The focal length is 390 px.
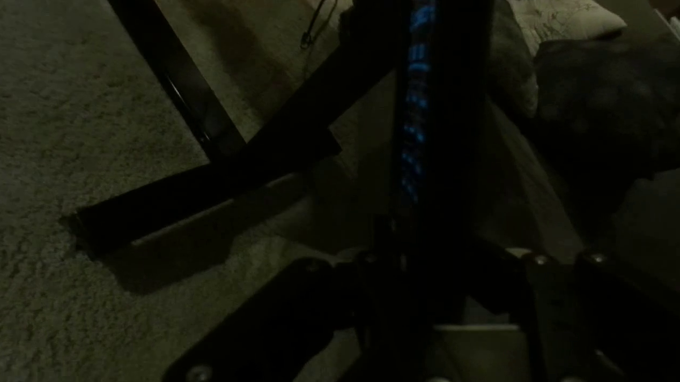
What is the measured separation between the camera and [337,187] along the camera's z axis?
106.7 centimetres

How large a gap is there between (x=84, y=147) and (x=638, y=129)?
1.22 m

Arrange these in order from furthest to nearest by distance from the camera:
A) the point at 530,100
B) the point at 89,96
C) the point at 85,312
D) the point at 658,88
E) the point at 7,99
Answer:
1. the point at 530,100
2. the point at 658,88
3. the point at 89,96
4. the point at 7,99
5. the point at 85,312

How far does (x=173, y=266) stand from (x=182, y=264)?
0.60 inches

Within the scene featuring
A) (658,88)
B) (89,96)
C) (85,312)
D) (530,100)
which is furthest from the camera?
(530,100)

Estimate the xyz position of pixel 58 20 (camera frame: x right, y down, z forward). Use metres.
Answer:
(-0.548, -0.332, 0.773)

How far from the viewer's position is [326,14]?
1.49 metres

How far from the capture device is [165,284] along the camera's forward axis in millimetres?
677

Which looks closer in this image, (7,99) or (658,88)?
(7,99)

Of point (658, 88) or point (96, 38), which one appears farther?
point (658, 88)

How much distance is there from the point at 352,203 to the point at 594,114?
0.68 m

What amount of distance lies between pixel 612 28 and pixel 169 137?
4.263ft

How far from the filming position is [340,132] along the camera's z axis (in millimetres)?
1195

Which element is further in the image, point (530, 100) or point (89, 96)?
point (530, 100)

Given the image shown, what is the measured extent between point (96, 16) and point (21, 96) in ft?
0.88

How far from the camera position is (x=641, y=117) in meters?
0.96

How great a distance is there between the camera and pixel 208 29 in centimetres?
107.0

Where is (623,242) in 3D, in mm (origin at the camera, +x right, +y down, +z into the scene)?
(711, 129, 982)

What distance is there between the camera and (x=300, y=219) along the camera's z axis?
36.79 inches

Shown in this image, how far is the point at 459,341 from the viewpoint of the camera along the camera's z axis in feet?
0.30

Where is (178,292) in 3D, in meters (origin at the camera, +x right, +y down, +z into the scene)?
(-0.282, 0.177, 0.686)

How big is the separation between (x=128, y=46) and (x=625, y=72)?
3.919 ft

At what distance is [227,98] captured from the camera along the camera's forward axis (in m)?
1.00
